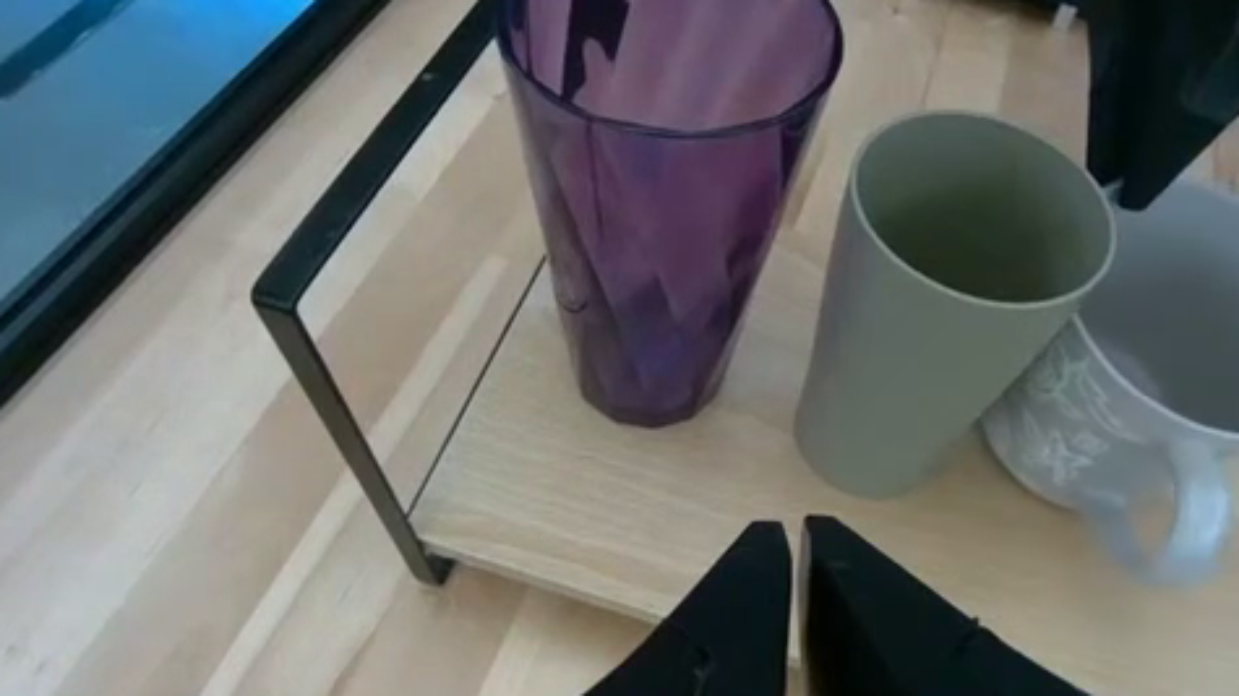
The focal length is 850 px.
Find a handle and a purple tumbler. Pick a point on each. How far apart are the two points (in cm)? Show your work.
Handle: pixel (1188, 561), depth: about 25.9 cm
Purple tumbler: pixel (671, 32), depth: about 25.8 cm
Difference in the image plane: about 22.8 cm
Depth difference = 25.9 - 25.8 = 0.1 cm
Straight-line distance = sqrt(difference in the image plane^2 + depth difference^2) = sqrt(22.8^2 + 0.1^2) = 22.8 cm
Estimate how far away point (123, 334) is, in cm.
37.3
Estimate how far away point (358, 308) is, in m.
0.397
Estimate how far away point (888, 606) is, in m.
0.079
